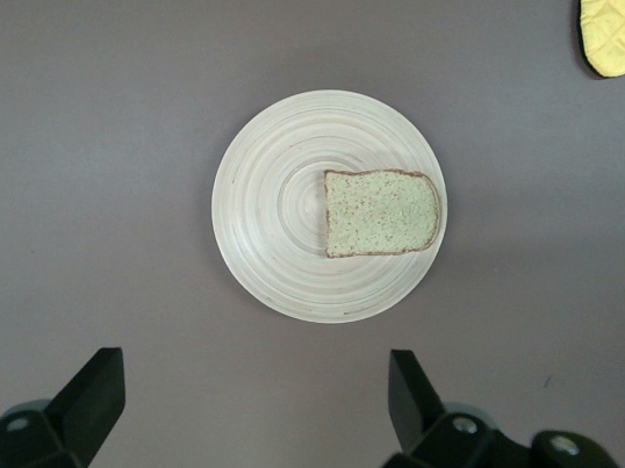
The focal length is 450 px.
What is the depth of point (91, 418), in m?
0.125
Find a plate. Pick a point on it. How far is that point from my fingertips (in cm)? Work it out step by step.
Where the fingertips would meet: pixel (256, 376), depth: about 16.4 cm
Plate: pixel (270, 189), depth: about 60.5 cm
Forward = object depth - fingertip depth = 60.5 - 16.4 = 44.1 cm
Right of the fingertips: about -0.9 cm
Down from the fingertips: about -8.4 cm
Distance = sqrt(forward^2 + right^2 + down^2) = sqrt(44.1^2 + (-0.9)^2 + (-8.4)^2) = 44.9 cm
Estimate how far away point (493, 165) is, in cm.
61.1
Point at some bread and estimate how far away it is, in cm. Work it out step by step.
Position in the image: (382, 211)
Opposite edges: (326, 213), (439, 210)
Apparent span = sqrt((439 - 326)^2 + (213 - 210)^2) = 113 px
Actual span: about 14.2 cm
Depth = focal length * actual span / apparent span = 450 * 14.2 / 113 = 56.5 cm
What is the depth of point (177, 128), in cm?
61.9
